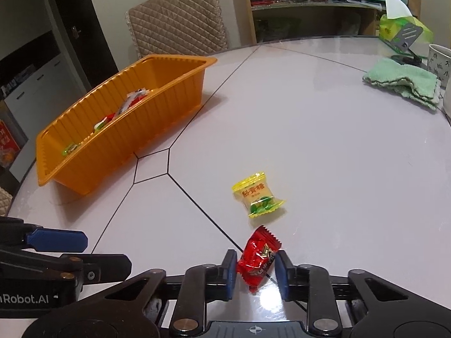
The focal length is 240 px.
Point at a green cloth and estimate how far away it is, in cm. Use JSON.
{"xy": [415, 83], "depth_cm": 26.3}
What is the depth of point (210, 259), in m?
0.183
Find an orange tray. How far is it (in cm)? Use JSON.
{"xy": [168, 71], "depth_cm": 35.2}
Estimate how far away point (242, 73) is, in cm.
38.4
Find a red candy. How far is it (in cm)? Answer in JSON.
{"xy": [258, 255], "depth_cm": 14.0}
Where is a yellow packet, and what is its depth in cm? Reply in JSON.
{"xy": [258, 198], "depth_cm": 19.5}
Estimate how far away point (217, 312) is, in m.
0.157
